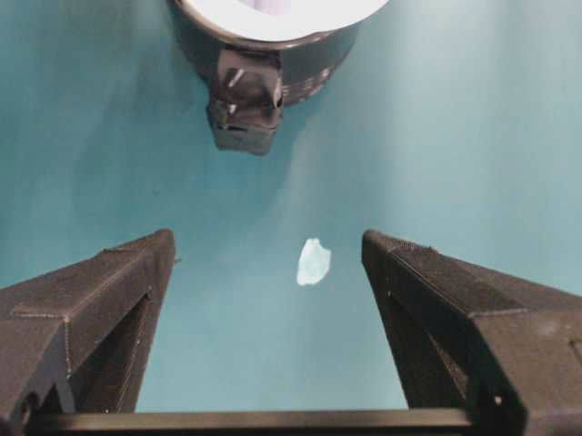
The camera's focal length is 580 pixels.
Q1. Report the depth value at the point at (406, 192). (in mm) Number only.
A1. 234

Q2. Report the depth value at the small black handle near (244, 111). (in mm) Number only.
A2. 168

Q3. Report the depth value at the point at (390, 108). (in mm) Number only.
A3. 239

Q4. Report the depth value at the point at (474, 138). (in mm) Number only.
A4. 238

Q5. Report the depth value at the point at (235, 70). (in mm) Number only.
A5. 168

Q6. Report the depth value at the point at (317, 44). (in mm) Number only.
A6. 177

